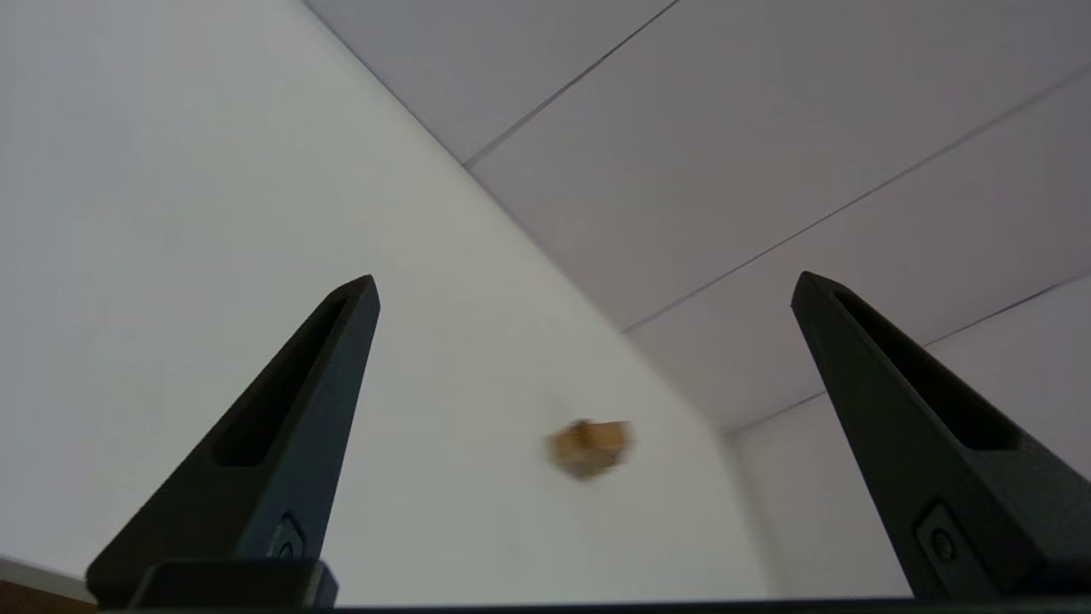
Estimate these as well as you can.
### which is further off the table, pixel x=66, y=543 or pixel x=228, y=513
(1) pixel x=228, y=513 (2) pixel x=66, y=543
(1)

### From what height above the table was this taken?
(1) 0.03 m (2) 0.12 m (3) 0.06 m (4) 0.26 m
(4)

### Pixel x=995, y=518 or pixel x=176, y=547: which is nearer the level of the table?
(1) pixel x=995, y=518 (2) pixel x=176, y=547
(2)

